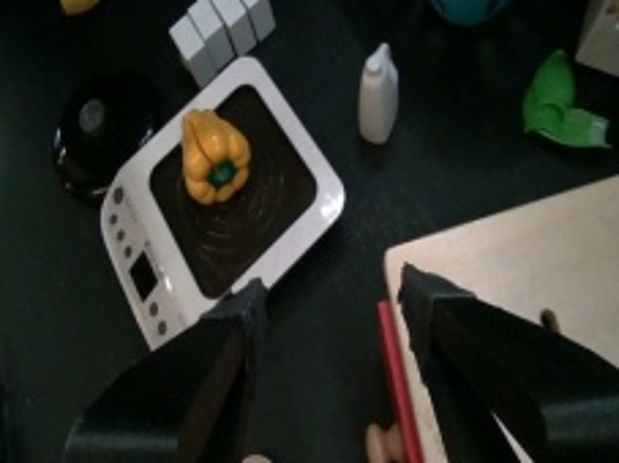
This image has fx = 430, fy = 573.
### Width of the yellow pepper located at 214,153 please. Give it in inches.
approx. 1.9 inches

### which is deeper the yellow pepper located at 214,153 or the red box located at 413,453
the yellow pepper

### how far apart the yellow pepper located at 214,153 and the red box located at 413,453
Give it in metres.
approx. 0.205 metres

